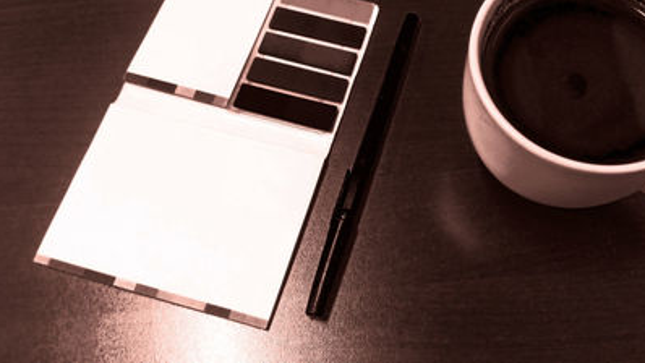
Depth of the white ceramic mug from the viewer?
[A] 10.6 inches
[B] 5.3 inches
A
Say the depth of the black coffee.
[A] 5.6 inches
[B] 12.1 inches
B
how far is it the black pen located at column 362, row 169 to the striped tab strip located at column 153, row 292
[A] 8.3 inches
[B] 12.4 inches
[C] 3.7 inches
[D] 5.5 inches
C
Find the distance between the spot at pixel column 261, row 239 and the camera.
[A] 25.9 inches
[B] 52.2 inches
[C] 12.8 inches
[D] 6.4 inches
C
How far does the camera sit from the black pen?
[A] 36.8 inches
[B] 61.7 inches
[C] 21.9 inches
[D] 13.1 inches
D
